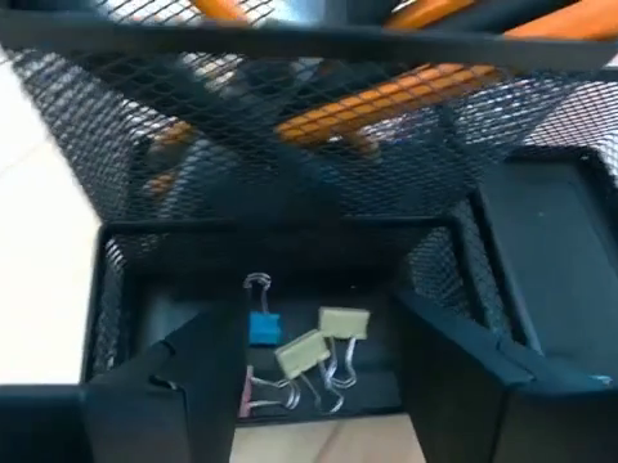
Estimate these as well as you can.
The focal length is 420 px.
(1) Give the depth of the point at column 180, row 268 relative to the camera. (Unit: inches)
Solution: 5.2 in
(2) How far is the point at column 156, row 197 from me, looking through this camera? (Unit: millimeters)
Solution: 98 mm
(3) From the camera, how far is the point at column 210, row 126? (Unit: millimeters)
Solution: 80 mm
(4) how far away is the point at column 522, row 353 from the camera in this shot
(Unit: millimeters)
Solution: 70 mm
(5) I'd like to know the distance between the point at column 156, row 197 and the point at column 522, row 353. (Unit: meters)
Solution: 0.082 m
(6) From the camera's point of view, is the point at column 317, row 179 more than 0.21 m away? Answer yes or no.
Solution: no
